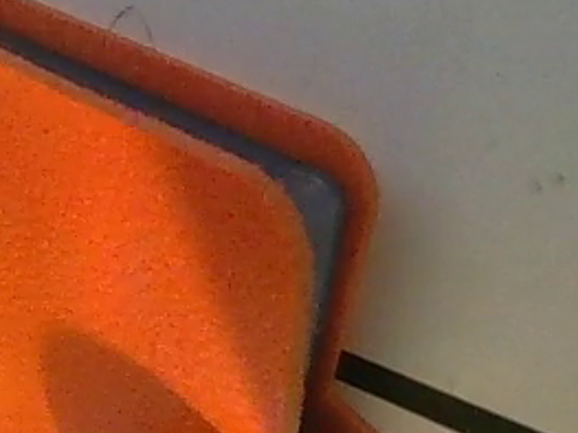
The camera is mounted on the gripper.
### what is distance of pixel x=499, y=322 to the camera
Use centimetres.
Around 8.2 cm.

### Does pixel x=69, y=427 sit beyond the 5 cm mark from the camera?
Yes.

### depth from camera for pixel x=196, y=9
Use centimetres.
Around 9.1 cm.

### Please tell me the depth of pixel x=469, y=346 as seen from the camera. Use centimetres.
Around 8.5 cm.

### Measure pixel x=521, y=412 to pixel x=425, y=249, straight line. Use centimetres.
Around 1.7 cm.

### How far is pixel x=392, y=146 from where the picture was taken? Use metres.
Around 0.083 m.

